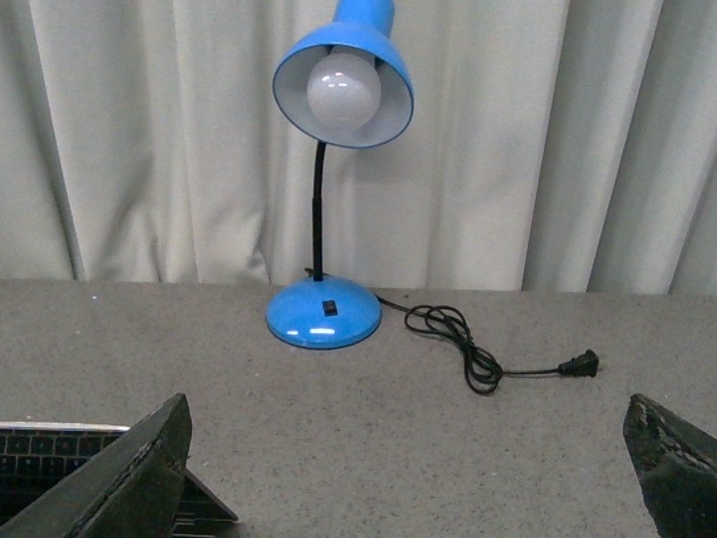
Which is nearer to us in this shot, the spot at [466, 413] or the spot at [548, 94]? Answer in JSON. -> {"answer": "spot at [466, 413]"}
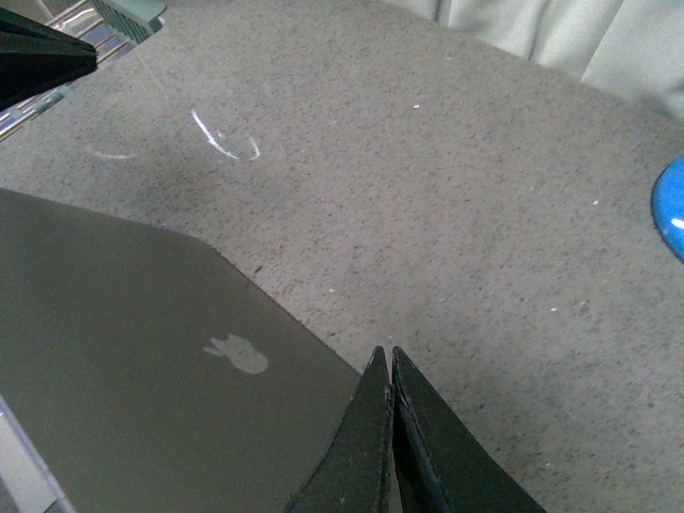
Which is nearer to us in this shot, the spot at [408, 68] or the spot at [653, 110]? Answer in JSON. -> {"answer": "spot at [653, 110]"}
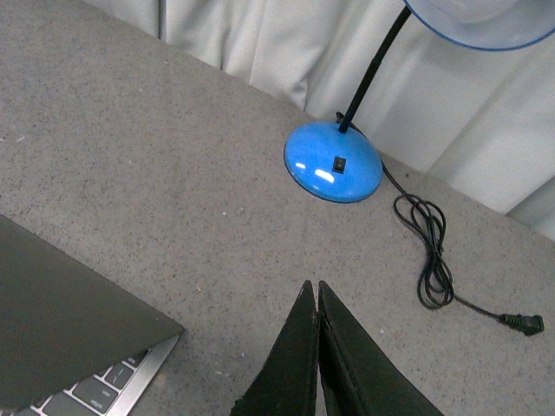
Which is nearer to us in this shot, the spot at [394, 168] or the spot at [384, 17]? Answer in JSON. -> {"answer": "spot at [384, 17]"}
